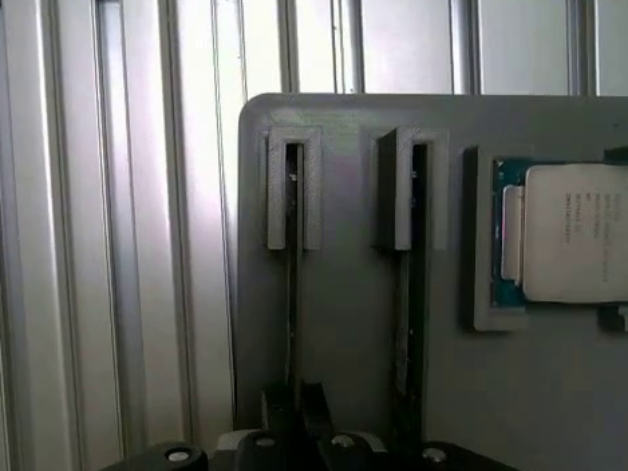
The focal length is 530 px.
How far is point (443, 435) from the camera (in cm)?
17.7
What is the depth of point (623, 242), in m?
0.161
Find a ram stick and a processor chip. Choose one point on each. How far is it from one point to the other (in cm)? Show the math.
Ram stick: pixel (292, 309), depth ≈ 17.3 cm
Processor chip: pixel (583, 233), depth ≈ 16.0 cm
Gap across the image ≈ 9.2 cm
Depth gap = 17.3 - 16.0 = 1.3 cm
Straight-line distance = √(gap across the image² + depth gap²) = √(9.2² + 1.3²) = 9.3 cm
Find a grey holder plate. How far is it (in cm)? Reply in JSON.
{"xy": [359, 361], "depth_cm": 17.6}
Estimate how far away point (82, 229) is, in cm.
18.1
